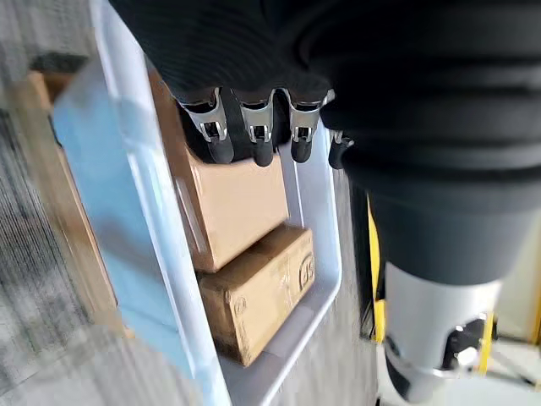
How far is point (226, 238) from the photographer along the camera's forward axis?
365mm

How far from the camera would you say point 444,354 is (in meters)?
0.074

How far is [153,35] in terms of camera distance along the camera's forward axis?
0.073 metres

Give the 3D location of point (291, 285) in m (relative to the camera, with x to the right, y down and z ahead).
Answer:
(0.021, 0.100, 0.401)

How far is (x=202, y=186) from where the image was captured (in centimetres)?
33.0

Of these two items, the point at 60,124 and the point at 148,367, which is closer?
the point at 60,124

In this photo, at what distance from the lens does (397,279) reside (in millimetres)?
75

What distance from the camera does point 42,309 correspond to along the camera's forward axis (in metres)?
0.488

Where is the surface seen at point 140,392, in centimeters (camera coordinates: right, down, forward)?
(-33.0, 41.7, 64.0)

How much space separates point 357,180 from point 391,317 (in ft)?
0.150

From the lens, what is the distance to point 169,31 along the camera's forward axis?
0.070 meters

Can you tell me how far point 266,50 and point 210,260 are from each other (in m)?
0.309

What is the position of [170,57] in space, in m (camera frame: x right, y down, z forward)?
(-0.033, -0.050, 0.081)

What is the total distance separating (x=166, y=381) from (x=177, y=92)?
31.28 inches

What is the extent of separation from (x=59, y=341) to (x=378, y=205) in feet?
2.206

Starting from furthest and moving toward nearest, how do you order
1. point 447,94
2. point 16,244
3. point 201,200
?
point 16,244 > point 201,200 > point 447,94

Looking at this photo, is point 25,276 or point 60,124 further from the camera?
point 25,276

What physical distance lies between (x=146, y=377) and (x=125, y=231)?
1.732ft

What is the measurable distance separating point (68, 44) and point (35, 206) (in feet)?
1.045

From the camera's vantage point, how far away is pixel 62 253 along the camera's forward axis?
502 millimetres

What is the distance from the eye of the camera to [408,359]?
0.081m

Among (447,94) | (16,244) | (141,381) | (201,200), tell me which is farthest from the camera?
(141,381)

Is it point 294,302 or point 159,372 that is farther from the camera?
point 159,372
